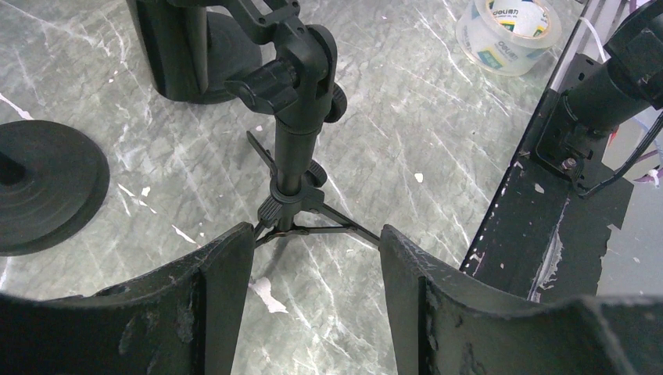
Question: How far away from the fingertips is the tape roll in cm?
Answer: 35.5 centimetres

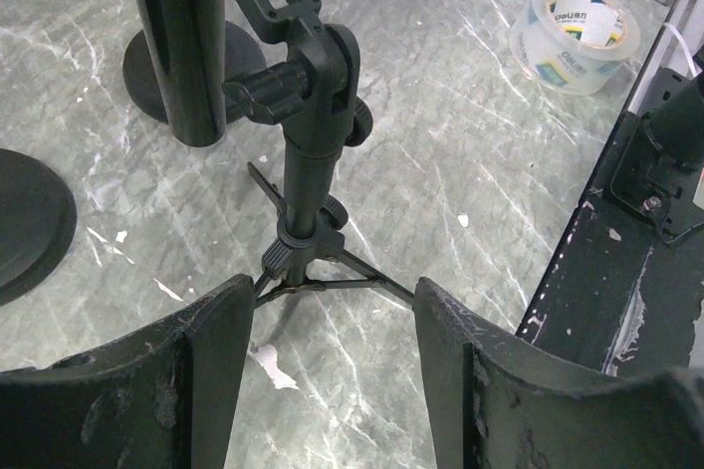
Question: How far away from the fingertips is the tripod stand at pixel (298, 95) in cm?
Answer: 6.3 centimetres

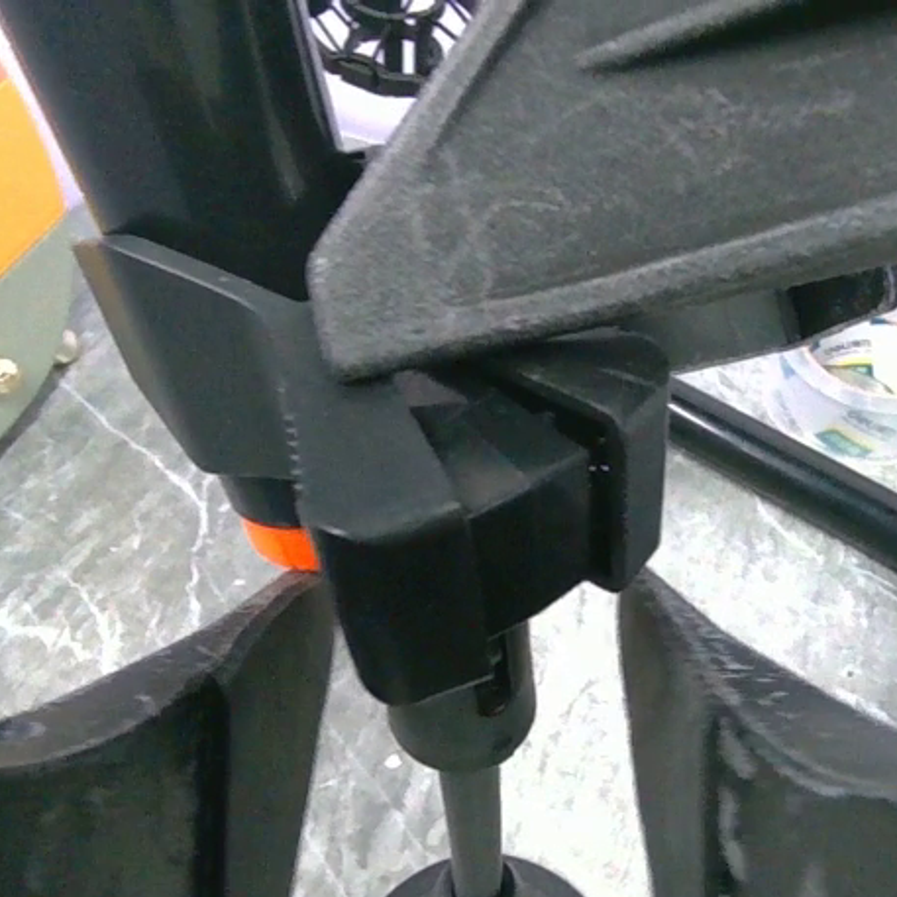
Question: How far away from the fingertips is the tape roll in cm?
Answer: 40.9 centimetres

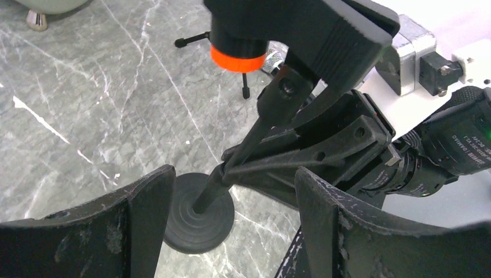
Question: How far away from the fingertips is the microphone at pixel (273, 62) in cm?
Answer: 42.0 centimetres

